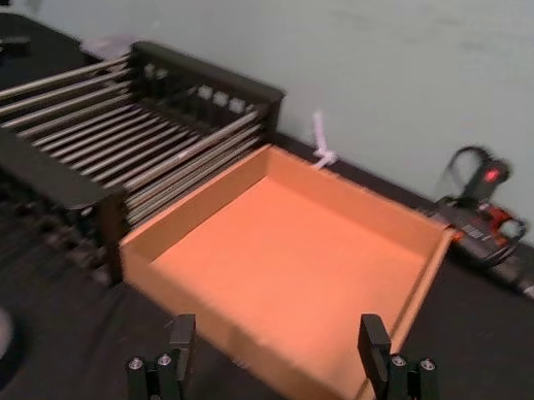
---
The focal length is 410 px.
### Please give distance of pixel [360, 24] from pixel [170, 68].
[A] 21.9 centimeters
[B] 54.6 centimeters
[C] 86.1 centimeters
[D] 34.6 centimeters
A

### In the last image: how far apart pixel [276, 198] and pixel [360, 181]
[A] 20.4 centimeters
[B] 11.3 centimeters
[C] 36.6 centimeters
B

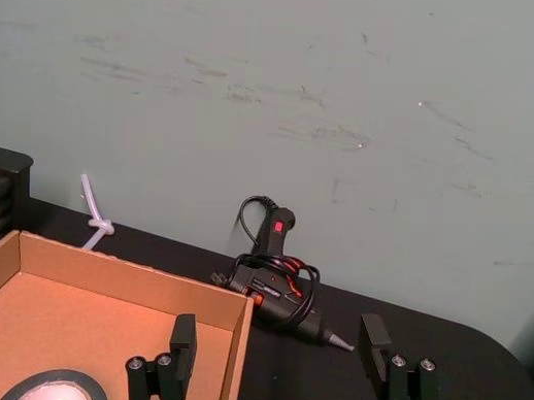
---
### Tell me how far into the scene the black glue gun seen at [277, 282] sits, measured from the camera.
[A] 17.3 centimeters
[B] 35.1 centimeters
B

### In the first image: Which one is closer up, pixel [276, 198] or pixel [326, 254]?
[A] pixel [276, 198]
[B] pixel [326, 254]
B

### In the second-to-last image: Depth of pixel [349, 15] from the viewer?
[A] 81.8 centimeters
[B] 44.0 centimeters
B

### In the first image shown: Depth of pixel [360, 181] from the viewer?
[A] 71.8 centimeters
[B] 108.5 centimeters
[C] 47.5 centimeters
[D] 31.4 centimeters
C

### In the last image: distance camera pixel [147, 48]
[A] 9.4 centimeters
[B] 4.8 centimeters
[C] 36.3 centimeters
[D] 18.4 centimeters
C

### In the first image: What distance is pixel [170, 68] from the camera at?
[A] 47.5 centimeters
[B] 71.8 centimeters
A

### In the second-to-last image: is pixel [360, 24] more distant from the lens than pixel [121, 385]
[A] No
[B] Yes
B

